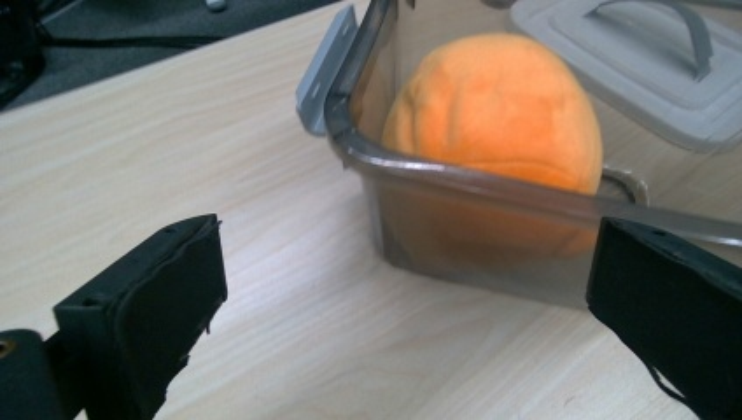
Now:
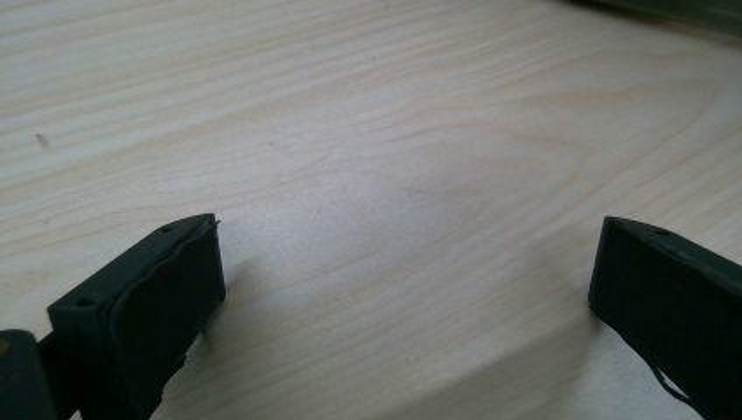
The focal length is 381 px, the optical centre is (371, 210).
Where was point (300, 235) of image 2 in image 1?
out of view
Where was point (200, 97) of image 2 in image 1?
[213, 370]
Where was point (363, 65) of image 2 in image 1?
[301, 335]
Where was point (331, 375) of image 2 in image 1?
out of view
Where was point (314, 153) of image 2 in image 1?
[279, 401]
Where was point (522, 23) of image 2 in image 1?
[389, 289]
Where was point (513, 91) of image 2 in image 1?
[384, 342]
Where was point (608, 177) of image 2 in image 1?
[432, 393]
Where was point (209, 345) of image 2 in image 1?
out of view
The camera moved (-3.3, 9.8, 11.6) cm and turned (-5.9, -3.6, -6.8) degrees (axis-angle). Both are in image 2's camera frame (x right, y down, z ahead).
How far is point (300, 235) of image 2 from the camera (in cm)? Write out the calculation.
In image 1: out of view, so can't triangulate
Estimated depth ≈ 10.5 cm
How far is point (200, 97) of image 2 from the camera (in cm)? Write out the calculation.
In image 1: (213, 370)
Lens distortion: small
With the camera's turn undone = (213, 370) rotated by (5.9, 3.6, 6.8) degrees = (231, 305)
Disparity in y = 305 - 97 = 208 px
Pixels from centre = 305 - 210 = 95 px
Depth = (focal length * move down - pixels from centre * move ahead) / disparity = (381 * 9.8 - 95 * 11.6) / 208 = (3733.8 - 1102) / 208 = 2631.8 / 208 = 12.7 cm
